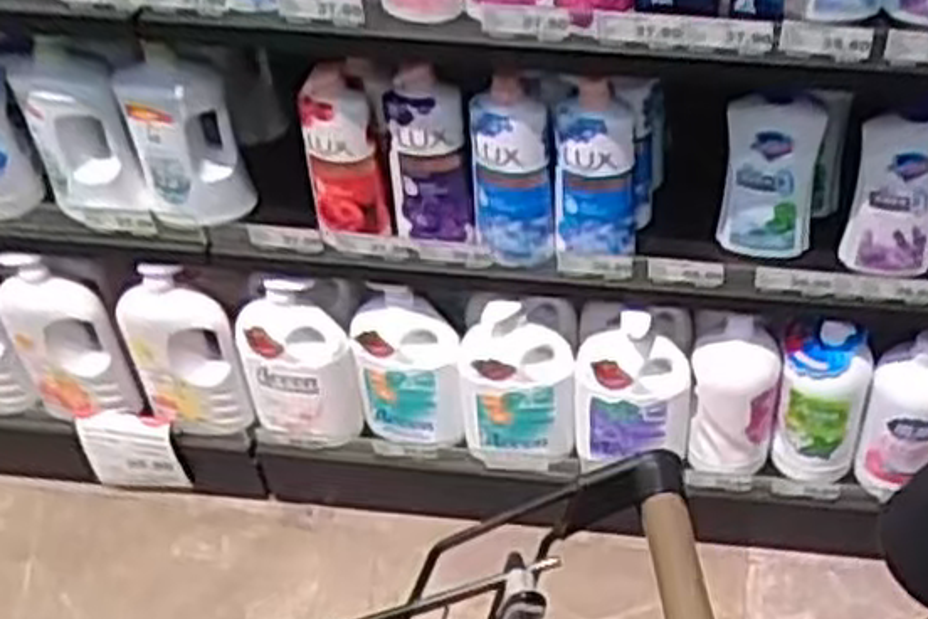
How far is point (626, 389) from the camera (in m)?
1.52
